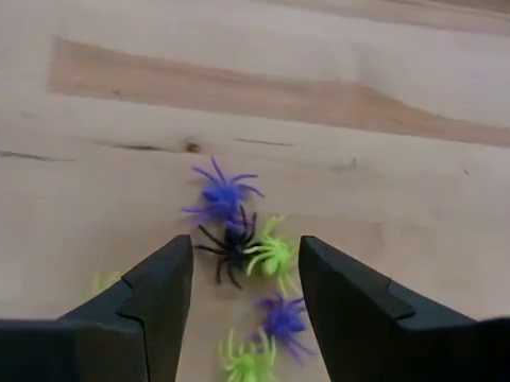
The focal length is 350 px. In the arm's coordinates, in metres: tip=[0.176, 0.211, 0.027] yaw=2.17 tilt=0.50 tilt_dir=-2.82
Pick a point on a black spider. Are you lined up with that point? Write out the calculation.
Black spider: at (233, 258)
Spot straight below the gripper: (228, 250)
Gap right in the image ≈ 0.003 m
Gap up in the image ≈ -0.003 m
Image right, in the arm's axes = (cos(yaw), sin(yaw)) = (cos(2.17), sin(2.17)) = (-0.564, 0.826)
Image up, in the arm's axes = (-sin(yaw), cos(yaw)) = (-0.826, -0.564)
Move = gap right * image right + gap up * image up = 0.003 * (-0.564, 0.826) + (-0.003) * (-0.826, -0.564) = (0.001, 0.004) m
Target = tip + move = (0.176, 0.211) + (0.001, 0.004) = (0.177, 0.215) m
Distance to move = sqrt(0.001^2 + 0.004^2) = 0.004 m
Lined up (within 0.02 m)? 0.004 < 0.02, so yes
